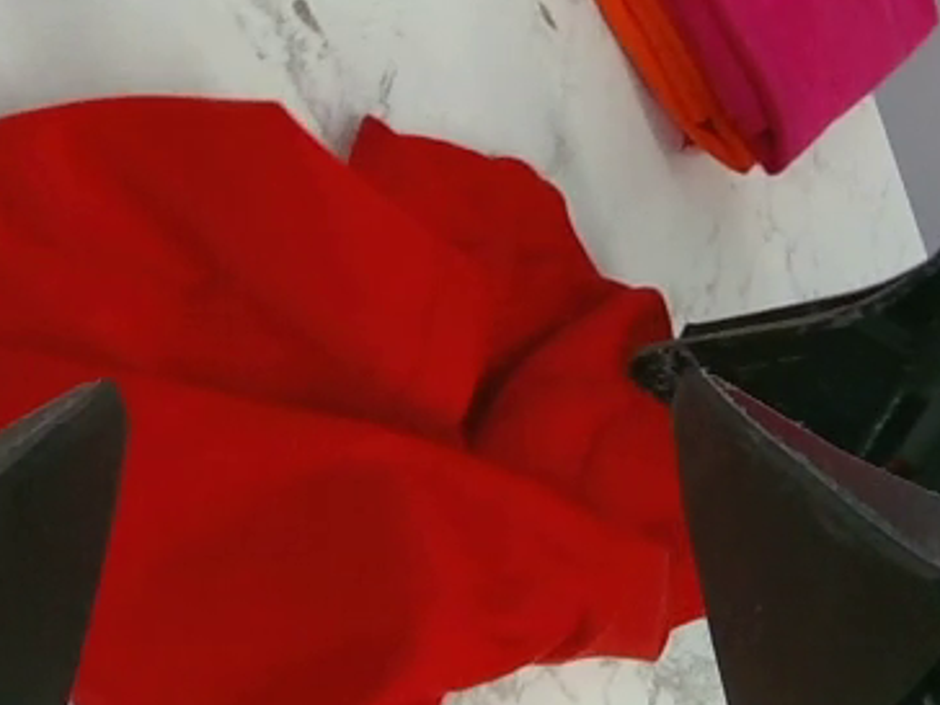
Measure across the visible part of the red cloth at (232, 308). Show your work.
Real size ≈ 17.5 cm
Endpoints: (96, 102), (478, 682)
Apparent size = √((478 - 96)² + (682 - 102)²) = 694 px
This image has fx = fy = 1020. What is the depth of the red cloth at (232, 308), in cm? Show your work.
Depth = focal length · real size / apparent size = 1020 · 17.5 / 694 = 25.7 cm
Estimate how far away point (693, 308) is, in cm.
47.0
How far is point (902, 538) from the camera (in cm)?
8.6
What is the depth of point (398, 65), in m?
0.379
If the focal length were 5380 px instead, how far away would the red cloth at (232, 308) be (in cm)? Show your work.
Depth = focal length · real size / apparent size = 5380 · 17.5 / 694 = 135.7 cm
